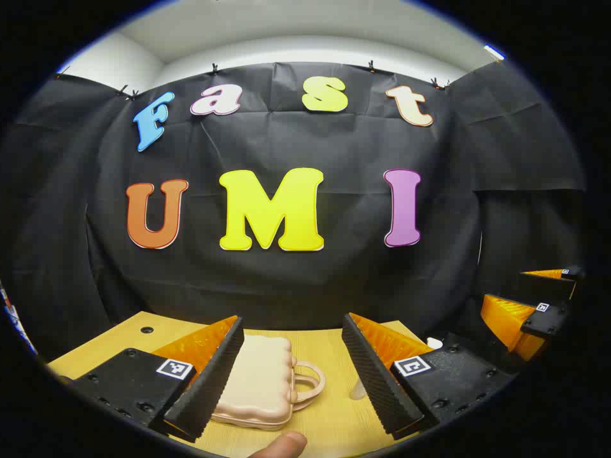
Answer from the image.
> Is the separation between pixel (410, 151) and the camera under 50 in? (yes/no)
yes
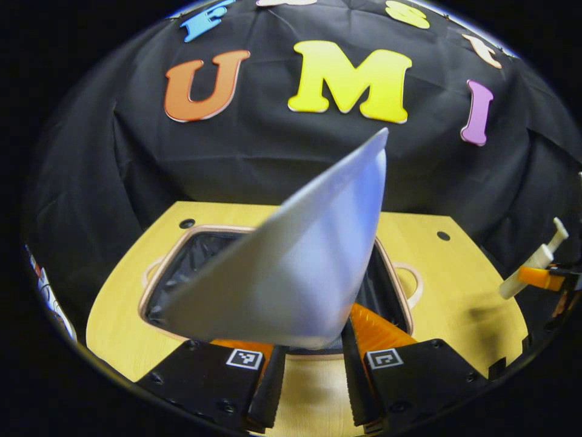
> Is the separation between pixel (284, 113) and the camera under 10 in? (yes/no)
no
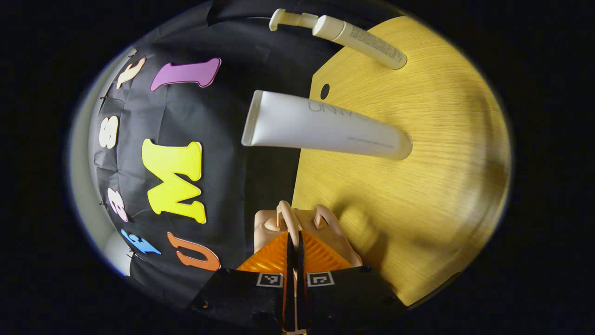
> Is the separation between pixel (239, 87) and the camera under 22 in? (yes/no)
yes
